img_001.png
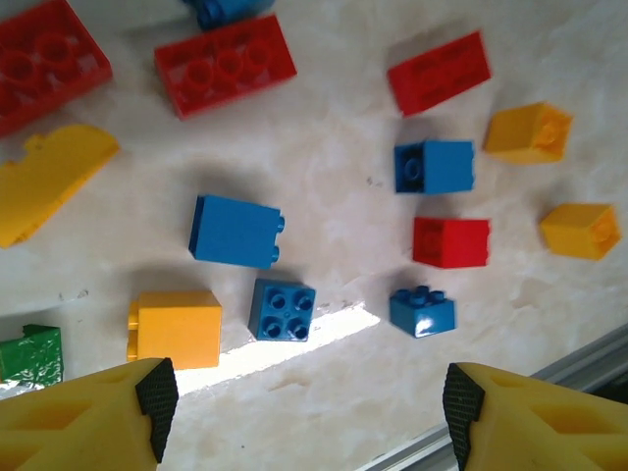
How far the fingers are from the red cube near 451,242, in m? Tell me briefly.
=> Roughly 0.177 metres.
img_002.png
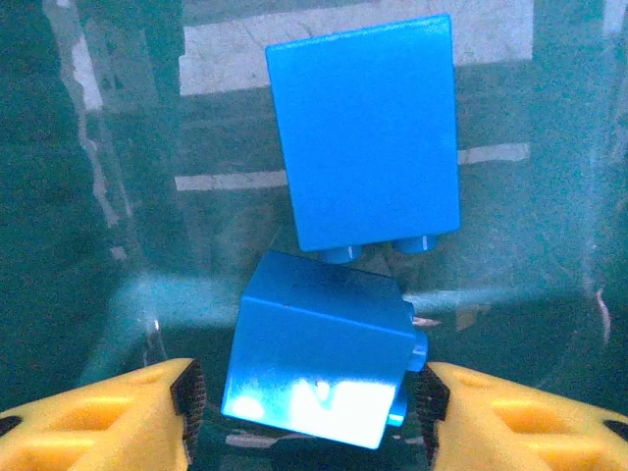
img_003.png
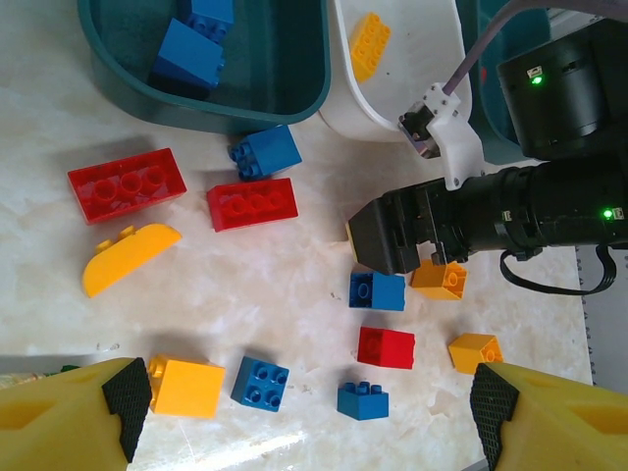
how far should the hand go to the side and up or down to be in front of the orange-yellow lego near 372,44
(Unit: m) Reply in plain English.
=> 0.061 metres to the right and 0.078 metres up in the gripper's own frame.
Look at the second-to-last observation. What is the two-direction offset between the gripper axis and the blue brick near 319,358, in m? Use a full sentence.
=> Move 0.002 metres to the right and 0.011 metres up to align with the blue brick near 319,358.
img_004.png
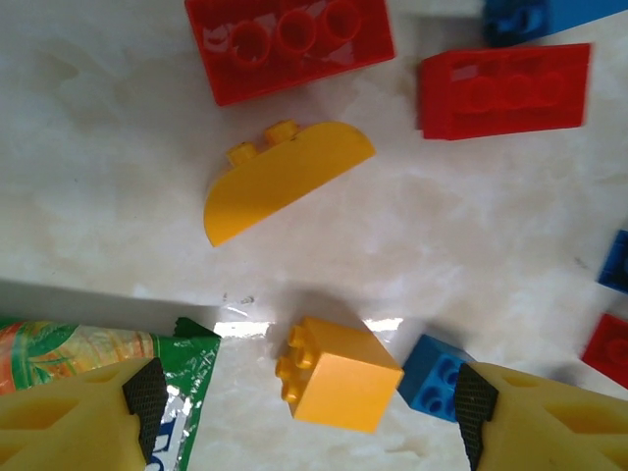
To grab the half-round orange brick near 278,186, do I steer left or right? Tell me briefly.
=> Left, judging by the image.
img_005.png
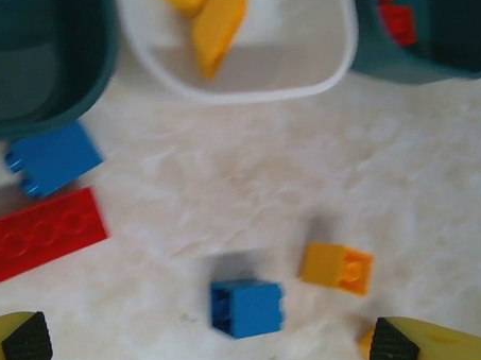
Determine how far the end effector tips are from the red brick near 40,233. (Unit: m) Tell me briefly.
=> Something like 0.158 metres.
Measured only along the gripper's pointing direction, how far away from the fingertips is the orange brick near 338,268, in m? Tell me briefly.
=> About 0.168 metres.
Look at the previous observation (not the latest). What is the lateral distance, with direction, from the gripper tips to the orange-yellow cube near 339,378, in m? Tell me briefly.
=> Should be 0.011 metres to the right.
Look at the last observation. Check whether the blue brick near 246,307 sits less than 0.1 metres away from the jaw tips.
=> No
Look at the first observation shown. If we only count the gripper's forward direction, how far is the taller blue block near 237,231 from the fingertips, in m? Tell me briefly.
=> 0.103 metres ahead.
